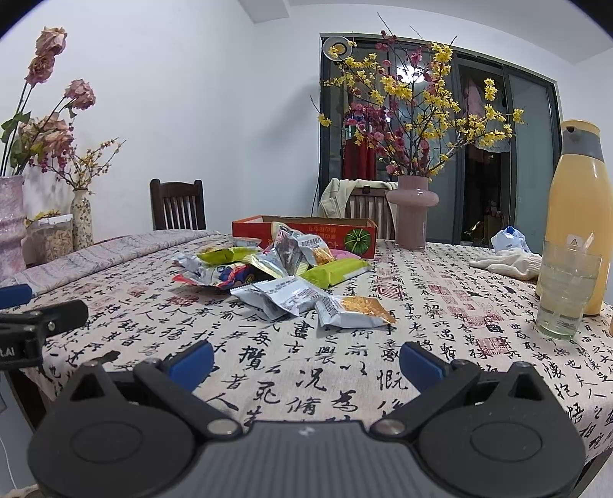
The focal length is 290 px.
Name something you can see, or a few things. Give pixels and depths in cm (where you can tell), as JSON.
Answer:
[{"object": "drinking glass", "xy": [567, 287]}, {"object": "calligraphy-print cloth", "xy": [344, 368], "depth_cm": 21.7}, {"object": "shallow red cardboard box", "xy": [308, 228]}, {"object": "yellow flask", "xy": [578, 214]}]

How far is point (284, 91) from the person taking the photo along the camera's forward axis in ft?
6.37

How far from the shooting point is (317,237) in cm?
50.7

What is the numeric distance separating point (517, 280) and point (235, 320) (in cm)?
52.2

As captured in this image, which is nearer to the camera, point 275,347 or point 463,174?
point 275,347

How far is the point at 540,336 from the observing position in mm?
245

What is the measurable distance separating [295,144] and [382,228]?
1.04 meters

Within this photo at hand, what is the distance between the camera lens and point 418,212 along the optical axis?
0.71 m

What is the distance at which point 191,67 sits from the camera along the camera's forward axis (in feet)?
3.80

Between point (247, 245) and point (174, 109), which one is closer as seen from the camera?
point (247, 245)

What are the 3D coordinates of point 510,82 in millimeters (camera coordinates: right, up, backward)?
(1885, 1816, -1680)

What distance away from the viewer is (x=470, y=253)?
28.20 inches

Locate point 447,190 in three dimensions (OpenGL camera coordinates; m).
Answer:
(1.281, 0.795, -2.332)

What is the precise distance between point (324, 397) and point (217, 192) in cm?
173.5

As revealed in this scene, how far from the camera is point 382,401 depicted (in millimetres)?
178

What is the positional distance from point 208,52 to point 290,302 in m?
1.79

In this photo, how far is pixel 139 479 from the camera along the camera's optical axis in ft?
0.11

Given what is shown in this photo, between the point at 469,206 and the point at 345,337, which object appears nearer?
the point at 345,337
